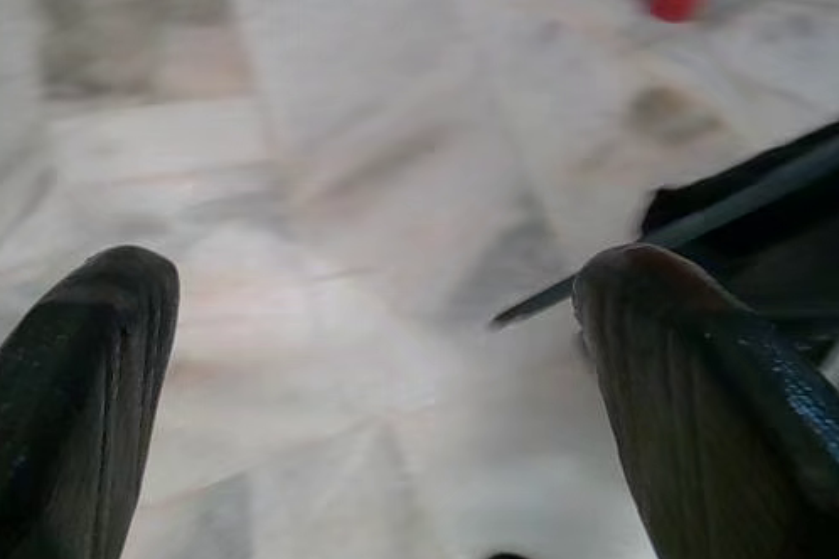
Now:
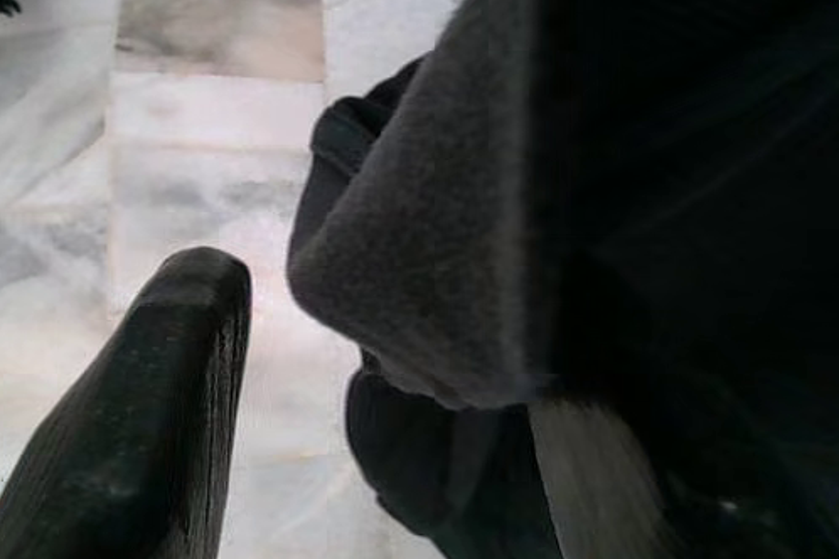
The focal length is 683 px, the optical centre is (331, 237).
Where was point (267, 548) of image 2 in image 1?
[305, 528]
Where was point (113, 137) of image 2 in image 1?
[65, 184]
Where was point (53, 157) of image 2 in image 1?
[9, 215]
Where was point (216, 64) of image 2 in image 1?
[148, 94]
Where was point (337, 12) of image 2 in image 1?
[253, 23]
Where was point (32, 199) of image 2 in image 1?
[0, 260]
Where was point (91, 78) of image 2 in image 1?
[28, 130]
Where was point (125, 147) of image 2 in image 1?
[79, 192]
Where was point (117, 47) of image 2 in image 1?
[45, 96]
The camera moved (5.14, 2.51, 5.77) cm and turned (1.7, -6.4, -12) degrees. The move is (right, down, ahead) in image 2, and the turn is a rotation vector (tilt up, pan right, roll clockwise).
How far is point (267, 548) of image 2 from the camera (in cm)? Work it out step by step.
Match in image 1: (305, 528)
Lens distortion: small
Corrected for the turn = (305, 528) rotated by (-1.7, 6.4, 12) degrees = (318, 547)
Shift in x = 318 - 267 = 51 px
Pixels from centre = 318 - 331 = -13 px
Depth = (focal length * move right - pixels from centre * move ahead) / shift = (683 * 5.14 - (-13) * 5.77) / 51 = (3510.62 - (-75.01)) / 51 = 3585.63 / 51 = 70.3 cm
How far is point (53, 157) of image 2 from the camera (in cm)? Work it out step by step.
Match in image 1: (9, 215)
Lens distortion: small
Corrected for the turn = (9, 215) rotated by (-1.7, 6.4, 12) degrees = (107, 180)
Shift in x = 107 - 53 = 54 px
Pixels from centre = 107 - 331 = -224 px
Depth = (focal length * move right - pixels from centre * move ahead) / shift = (683 * 5.14 - (-224) * 5.77) / 54 = (3510.62 - (-1292.48)) / 54 = 4803.1 / 54 = 88.9 cm
